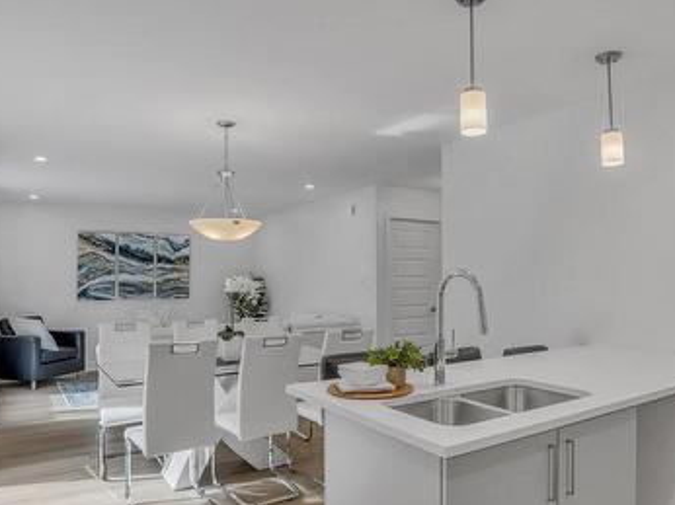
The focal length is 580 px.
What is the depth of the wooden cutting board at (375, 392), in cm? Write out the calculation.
Endpoints: (327, 389), (411, 393)
Real span: about 27.4 cm
Apparent span = sqrt((411 - 327)^2 + (393 - 389)^2) = 84 px
Distance from the camera = focal length * real span / apparent span = 580 * 27.4 / 84 = 189.2 cm
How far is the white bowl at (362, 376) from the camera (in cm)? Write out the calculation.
Endpoints: (338, 376), (386, 374)
Real span: about 15.7 cm
Apparent span = sqrt((386 - 338)^2 + (376 - 374)^2) = 48 px
Distance from the camera = focal length * real span / apparent span = 580 * 15.7 / 48 = 189.7 cm
